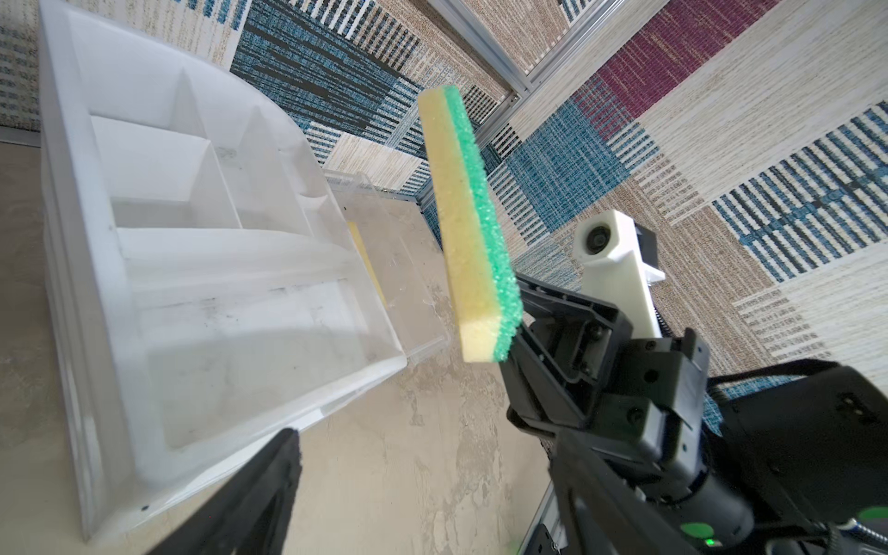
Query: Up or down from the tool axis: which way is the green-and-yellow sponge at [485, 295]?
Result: Go up.
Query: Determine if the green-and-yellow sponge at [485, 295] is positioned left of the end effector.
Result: no
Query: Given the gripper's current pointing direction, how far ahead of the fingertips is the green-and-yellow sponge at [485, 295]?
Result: 3.1cm ahead.
